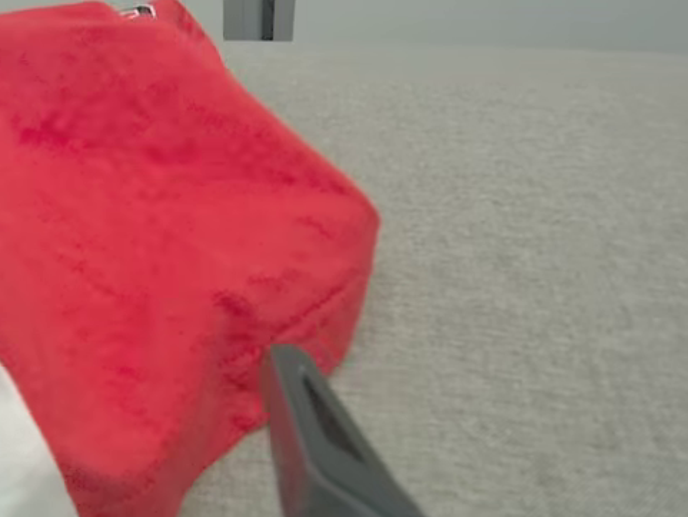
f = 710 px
Input: How far off is the surface at (x=65, y=347) from whoever took this picture?
Options: 13.0 centimeters | 8.0 centimeters
Output: 13.0 centimeters
Input: Has the surface at (x=595, y=224) got more than 44 centimeters of space between it and the camera?
Options: Yes | No
Output: No
Input: What is the depth value of the surface at (x=256, y=145)?
Options: 70.2 centimeters | 9.4 centimeters | 18.4 centimeters | 35.9 centimeters
Output: 18.4 centimeters
Input: So how far is the surface at (x=169, y=510) from the surface at (x=595, y=224)?
Options: 27.1 centimeters | 16.4 centimeters
Output: 16.4 centimeters
